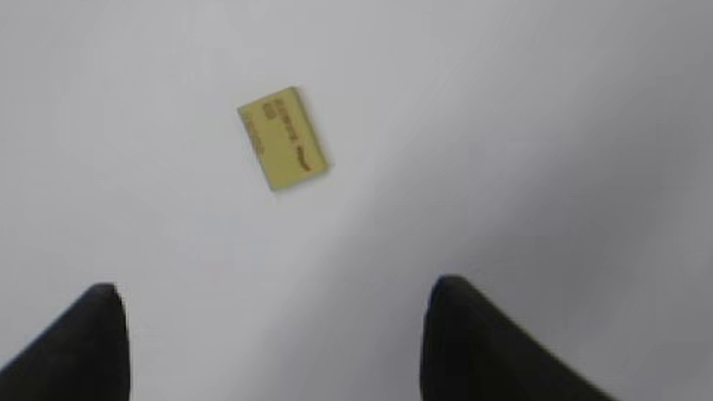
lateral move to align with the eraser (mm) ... right by 4
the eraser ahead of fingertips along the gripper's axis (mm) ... 126
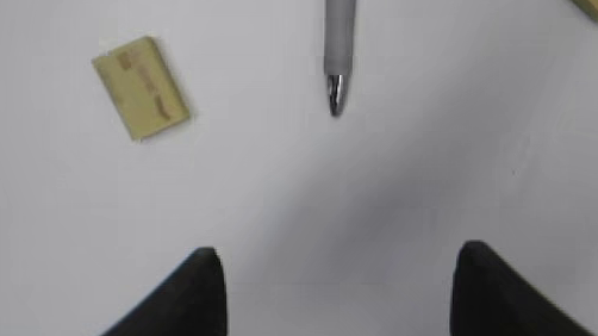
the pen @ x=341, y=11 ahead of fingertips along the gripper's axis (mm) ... 120
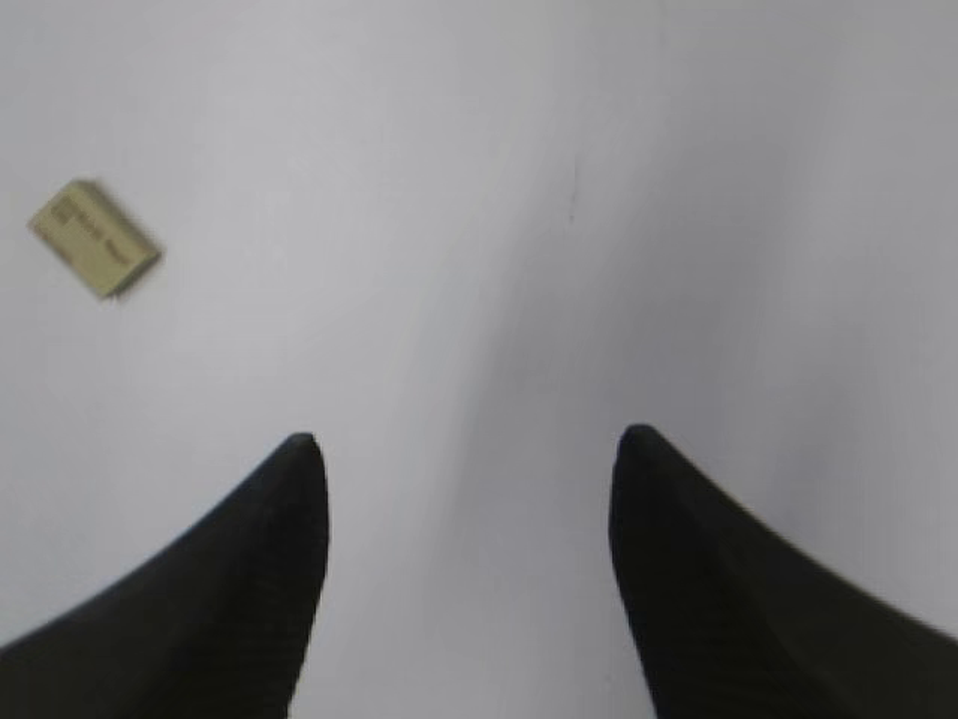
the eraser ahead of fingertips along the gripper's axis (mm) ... 122
